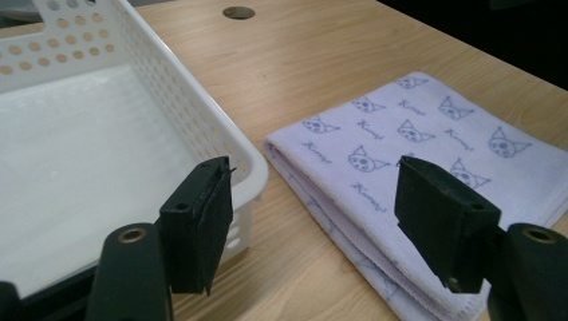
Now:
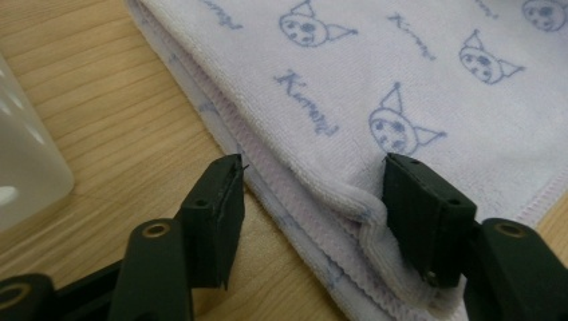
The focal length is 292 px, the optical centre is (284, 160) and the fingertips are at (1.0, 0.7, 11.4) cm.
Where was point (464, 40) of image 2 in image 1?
[452, 164]
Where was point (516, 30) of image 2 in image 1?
[486, 157]
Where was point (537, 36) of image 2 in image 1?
[500, 160]
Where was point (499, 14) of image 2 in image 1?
[473, 147]
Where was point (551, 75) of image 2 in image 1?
[507, 181]
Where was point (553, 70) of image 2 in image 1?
[509, 178]
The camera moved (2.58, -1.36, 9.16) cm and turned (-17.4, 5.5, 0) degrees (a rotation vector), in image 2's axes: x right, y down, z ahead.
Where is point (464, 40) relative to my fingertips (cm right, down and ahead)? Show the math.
In image 1: (452, 164)
Lens distortion: small
Without the rotation = (452, 164) rotated by (17.4, -5.5, 0) degrees = (422, 75)
Shift in x = 422 − 464 = -42 px
Pixels from centre = 422 − 284 = 138 px
Depth = (focal length × move right − pixels from centre × move ahead) / shift = (292 × 2.58 − 138 × 9.16) / (-42) = (753.36 − 1264.08) / (-42) = -510.72 / (-42) = 12.2 cm
Right of the camera = (x − centre x) × depth / focal length = (464 − 284) × 12.2 / 292 = 7.5 cm
Down from the camera = (y − centre y) × depth / focal length = (40 − 160) × 12.2 / 292 = -5.0 cm
Offset = (right, down, depth) − fingertips = (7.5, -5.0, 12.2) − (1.0, 0.7, 11.4) = (6.5, -5.7, 0.8) cm
If I closed now, would that point be between the fingertips? no
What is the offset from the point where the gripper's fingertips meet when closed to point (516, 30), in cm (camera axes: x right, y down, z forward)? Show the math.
In image 1: (486, 157)
Lens distortion: small
Without the rotation = (486, 157) rotated by (17.4, -5.5, 0) degrees = (456, 68)
Shift in x = 456 − 516 = -60 px
Pixels from centre = 456 − 284 = 172 px
Depth = (focal length × move right − pixels from centre × move ahead) / shift = (292 × 2.58 − 172 × 9.16) / (-60) = (753.36 − 1575.52) / (-60) = -822.16 / (-60) = 13.7 cm
Right of the camera ≈ 11.0 cm
Down from the camera ≈ -6.3 cm
Offset = (right, down, depth) − fingertips = (11.0, -6.3, 13.7) − (1.0, 0.7, 11.4) = (10.0, -7.0, 2.3) cm
If I closed now, would that point be between the fingertips? no
